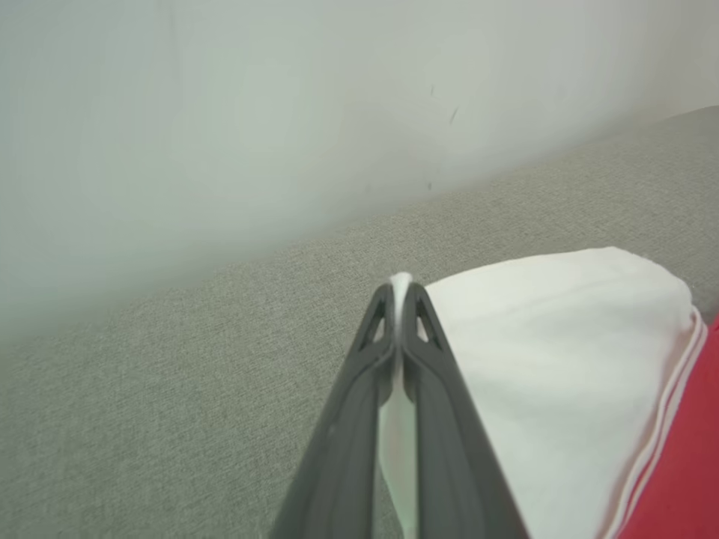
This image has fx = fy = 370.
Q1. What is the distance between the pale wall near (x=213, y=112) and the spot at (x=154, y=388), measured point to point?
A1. 21.6 cm

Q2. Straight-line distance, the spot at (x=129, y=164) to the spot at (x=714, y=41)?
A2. 81.9 cm

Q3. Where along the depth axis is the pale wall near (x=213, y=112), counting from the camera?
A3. 30.2 cm

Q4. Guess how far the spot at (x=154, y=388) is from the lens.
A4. 20.2 cm

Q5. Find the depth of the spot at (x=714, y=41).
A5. 49.8 cm

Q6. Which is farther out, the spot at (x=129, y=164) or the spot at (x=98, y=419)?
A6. the spot at (x=129, y=164)

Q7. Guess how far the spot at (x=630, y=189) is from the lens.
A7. 31.5 cm

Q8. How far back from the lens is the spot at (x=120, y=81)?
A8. 26.5 cm

